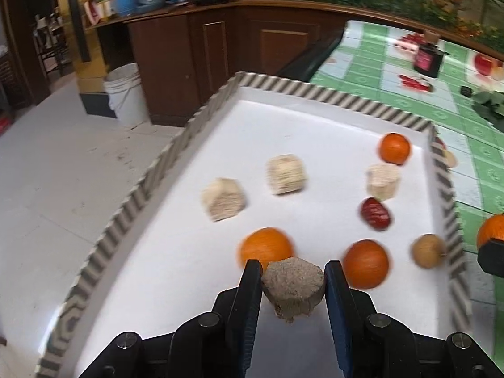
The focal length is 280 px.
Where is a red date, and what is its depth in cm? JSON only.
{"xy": [375, 214], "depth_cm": 19.8}
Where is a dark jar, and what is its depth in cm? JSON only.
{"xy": [427, 57], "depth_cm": 43.0}
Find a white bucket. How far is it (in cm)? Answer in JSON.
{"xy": [128, 93], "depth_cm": 139.7}
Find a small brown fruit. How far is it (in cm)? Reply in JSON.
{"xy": [428, 250], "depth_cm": 17.7}
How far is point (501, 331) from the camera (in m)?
0.151
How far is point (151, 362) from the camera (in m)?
0.063
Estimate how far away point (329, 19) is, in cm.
104.7
